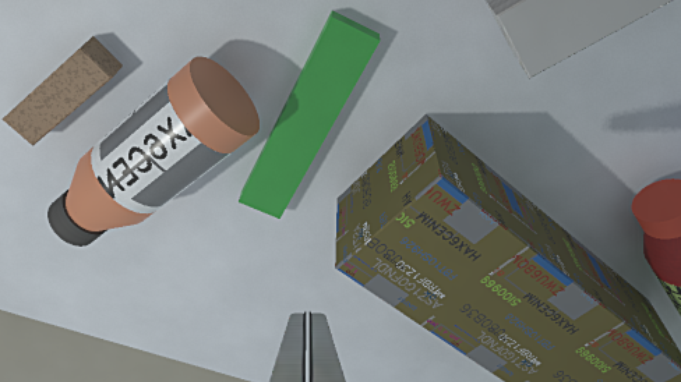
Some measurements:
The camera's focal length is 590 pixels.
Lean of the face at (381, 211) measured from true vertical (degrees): 0
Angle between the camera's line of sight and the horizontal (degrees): 57
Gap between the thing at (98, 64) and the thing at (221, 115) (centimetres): 2
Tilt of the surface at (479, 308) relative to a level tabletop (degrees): 0
